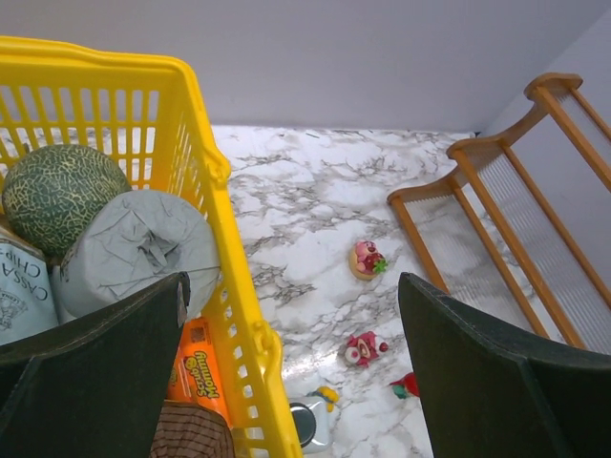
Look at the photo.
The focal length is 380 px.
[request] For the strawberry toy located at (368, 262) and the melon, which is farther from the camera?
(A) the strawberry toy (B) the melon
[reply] (A) the strawberry toy
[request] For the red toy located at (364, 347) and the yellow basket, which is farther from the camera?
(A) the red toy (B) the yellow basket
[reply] (A) the red toy
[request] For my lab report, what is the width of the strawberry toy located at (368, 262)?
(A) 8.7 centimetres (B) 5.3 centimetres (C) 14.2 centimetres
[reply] (B) 5.3 centimetres
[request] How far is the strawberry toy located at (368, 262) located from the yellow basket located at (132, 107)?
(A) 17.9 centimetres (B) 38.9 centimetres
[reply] (B) 38.9 centimetres
